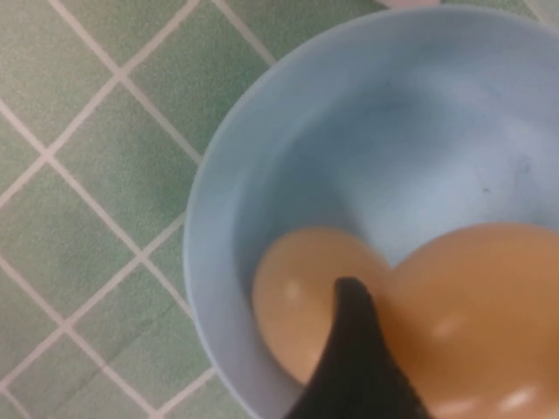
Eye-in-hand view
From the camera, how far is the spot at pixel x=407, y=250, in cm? 18.1 centimetres.
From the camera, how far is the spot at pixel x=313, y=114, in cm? 17.3 centimetres.
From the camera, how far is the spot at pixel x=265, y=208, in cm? 18.1 centimetres.
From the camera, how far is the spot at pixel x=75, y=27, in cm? 18.7 centimetres.
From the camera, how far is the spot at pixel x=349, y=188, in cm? 18.0 centimetres.
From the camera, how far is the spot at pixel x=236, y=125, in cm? 15.1 centimetres.
